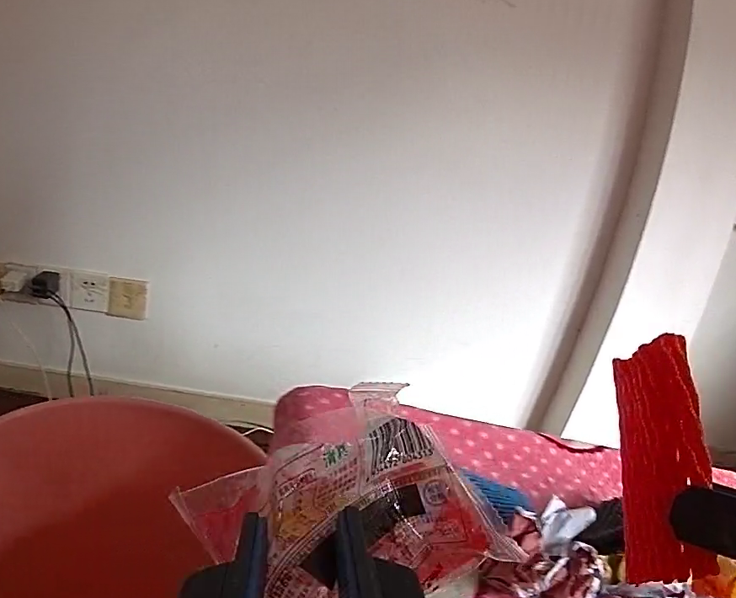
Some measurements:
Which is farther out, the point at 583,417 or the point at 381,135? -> It would be the point at 583,417.
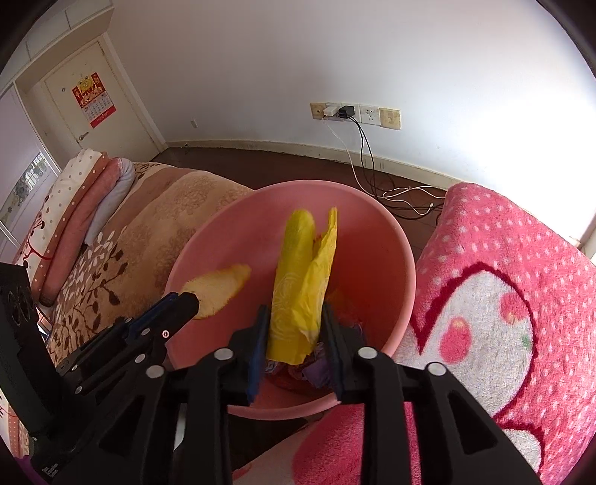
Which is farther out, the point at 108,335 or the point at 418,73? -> It would be the point at 418,73.
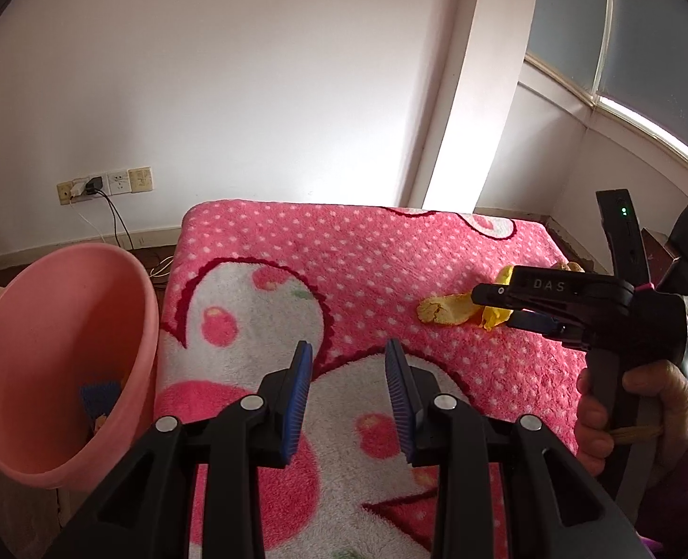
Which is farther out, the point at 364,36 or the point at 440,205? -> It would be the point at 440,205.
